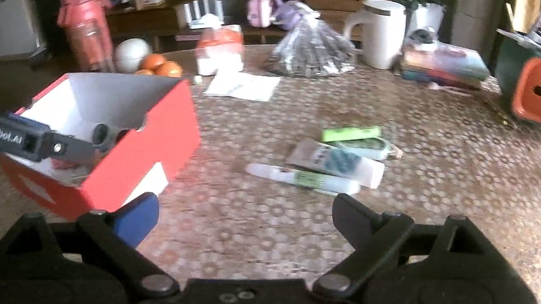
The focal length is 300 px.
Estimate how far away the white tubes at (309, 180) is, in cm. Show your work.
Actual size ≈ 14.6 cm
Edge pixels: (245, 169), (359, 190)
Size in pixels = √((359 − 245)² + (190 − 169)²) = 116 px
Depth = focal length × actual size / size in pixels = 300 × 14.6 / 116 = 37.8 cm
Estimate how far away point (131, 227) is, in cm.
10.1
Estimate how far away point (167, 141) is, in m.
0.369
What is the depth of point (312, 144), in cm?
40.4
